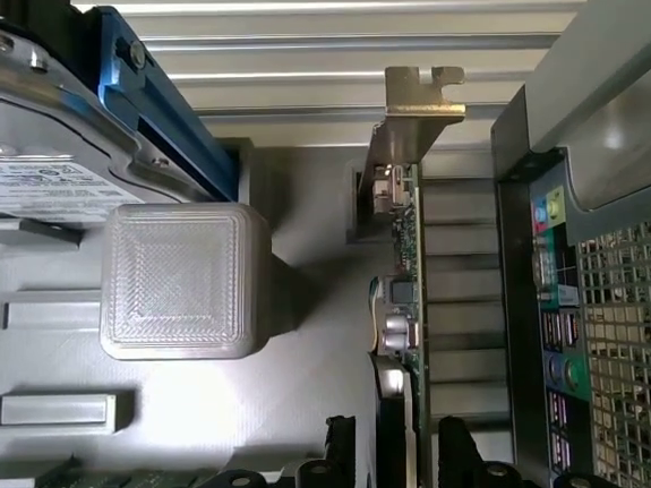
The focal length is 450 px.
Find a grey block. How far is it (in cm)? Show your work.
Location: (182, 281)
Endpoints: (102, 281), (272, 281)
Size in pixels = 272 - 102 = 170 px
True size: about 3.0 cm
Depth = focal length * true size / size in pixels = 450 * 3.0 / 170 = 7.9 cm
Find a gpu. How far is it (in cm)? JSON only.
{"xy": [416, 281], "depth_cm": 14.4}
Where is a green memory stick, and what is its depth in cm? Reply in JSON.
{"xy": [101, 480], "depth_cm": 19.6}
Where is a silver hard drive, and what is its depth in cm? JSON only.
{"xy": [56, 178], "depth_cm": 13.6}
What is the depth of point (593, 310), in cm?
16.3
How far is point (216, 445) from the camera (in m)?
0.209
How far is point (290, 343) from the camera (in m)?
0.215
